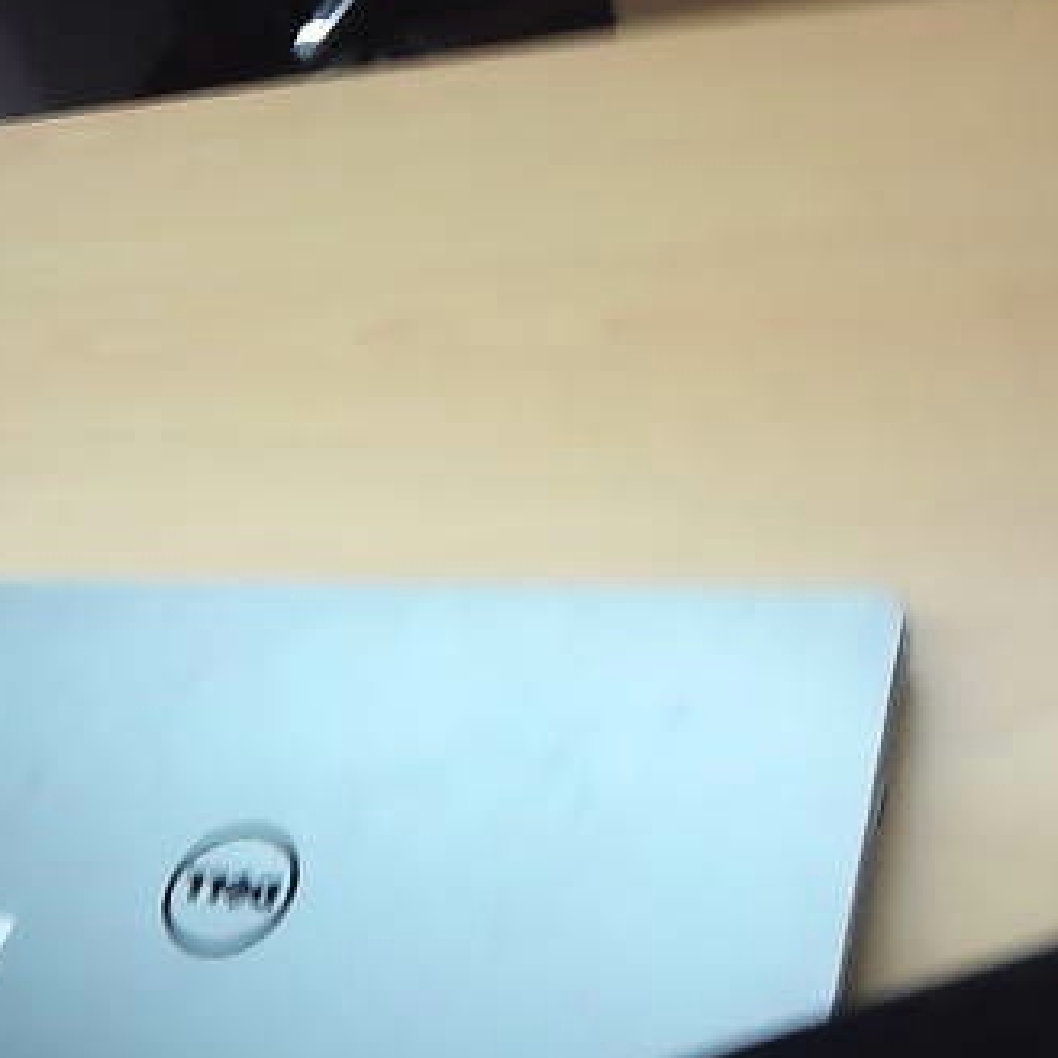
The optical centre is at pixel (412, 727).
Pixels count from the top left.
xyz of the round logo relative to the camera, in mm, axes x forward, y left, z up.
(395, 48, -44)
